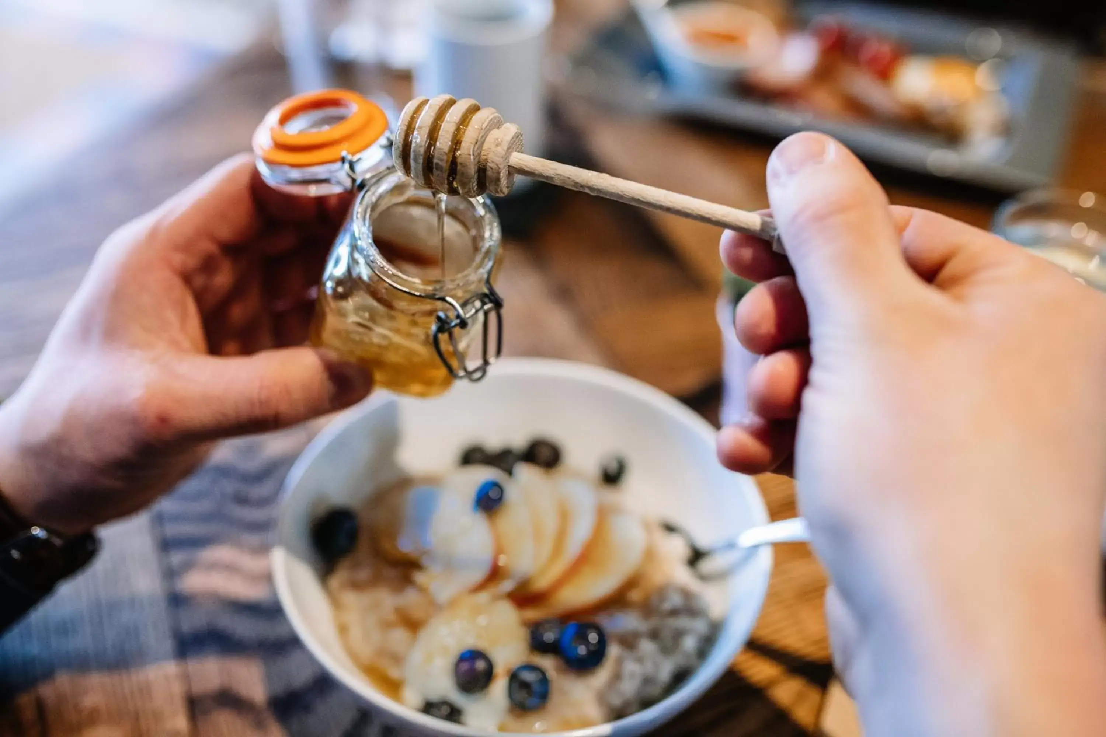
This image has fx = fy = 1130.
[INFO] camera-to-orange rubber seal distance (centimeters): 37.4
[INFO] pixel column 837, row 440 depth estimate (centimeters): 29.7
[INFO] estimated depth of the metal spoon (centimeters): 41.8
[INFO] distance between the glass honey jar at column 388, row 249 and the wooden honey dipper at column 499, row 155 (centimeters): 9.1
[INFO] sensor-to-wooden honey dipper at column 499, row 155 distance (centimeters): 32.1
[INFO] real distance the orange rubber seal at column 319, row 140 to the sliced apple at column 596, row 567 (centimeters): 18.8
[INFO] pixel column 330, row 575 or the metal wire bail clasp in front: metal wire bail clasp
